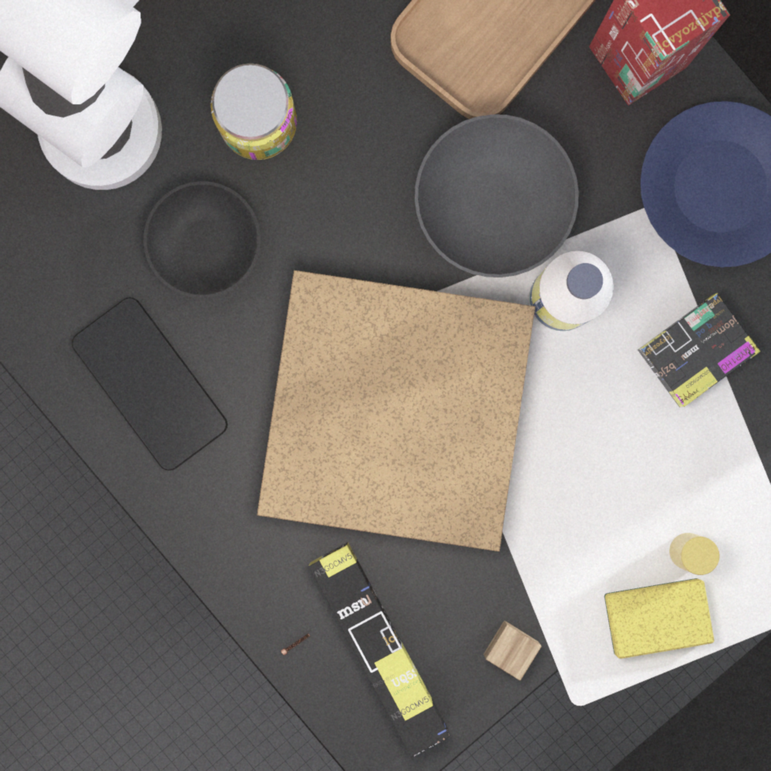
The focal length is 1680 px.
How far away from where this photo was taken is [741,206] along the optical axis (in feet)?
5.277

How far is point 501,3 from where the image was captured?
161.5 centimetres

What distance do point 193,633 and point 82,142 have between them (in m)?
1.220

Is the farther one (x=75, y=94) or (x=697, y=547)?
(x=697, y=547)

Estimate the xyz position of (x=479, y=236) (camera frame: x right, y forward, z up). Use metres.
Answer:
(0.090, 1.606, 0.143)

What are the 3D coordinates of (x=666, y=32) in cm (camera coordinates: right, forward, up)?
(23.7, 141.2, 29.7)

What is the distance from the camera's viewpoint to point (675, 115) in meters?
1.615

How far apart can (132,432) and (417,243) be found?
32.9 cm

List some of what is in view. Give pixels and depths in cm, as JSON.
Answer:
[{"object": "plate", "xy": [712, 183], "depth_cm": 160.9}, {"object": "box", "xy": [698, 350], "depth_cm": 158.0}]

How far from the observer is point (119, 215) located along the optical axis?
1611 mm

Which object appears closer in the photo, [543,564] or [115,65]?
[115,65]

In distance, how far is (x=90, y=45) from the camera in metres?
1.247

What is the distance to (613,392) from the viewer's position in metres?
1.607

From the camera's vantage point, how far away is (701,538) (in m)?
1.539

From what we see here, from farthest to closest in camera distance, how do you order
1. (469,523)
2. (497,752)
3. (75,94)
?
(497,752) > (469,523) > (75,94)

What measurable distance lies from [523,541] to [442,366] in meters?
0.197

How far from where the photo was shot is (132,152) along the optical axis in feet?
5.177
